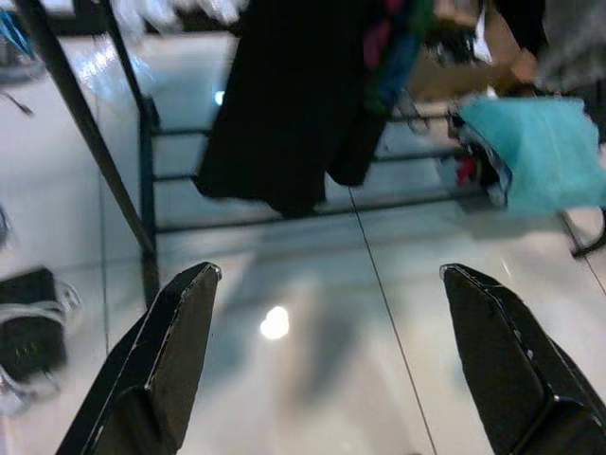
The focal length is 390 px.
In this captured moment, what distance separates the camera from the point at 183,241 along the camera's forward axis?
798 mm

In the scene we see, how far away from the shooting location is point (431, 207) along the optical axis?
89.6 centimetres

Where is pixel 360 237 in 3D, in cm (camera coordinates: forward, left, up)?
(85.1, -12.0, -2.6)

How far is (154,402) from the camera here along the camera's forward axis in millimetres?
66

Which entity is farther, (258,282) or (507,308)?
(258,282)

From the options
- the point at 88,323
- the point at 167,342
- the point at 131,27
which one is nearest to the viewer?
the point at 167,342

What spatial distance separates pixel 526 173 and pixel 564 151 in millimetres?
84

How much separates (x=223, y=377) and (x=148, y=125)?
1.924 ft

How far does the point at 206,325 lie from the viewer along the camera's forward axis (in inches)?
3.91

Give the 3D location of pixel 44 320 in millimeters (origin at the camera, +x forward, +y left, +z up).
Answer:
(662, 455, -165)

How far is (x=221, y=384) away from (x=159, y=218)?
36.0 cm

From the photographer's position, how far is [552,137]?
0.780m

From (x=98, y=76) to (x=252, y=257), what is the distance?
0.603 meters

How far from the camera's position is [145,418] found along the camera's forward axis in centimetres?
6.8

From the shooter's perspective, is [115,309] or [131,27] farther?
[131,27]

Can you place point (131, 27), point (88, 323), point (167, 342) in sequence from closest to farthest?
point (167, 342) → point (88, 323) → point (131, 27)

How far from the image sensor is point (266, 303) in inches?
30.59

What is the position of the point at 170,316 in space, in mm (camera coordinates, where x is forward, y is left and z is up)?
(78, 27, -18)

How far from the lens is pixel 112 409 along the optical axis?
0.063m

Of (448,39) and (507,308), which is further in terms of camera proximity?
(448,39)

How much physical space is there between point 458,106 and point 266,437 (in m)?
0.882

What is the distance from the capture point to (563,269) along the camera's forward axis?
0.872 meters
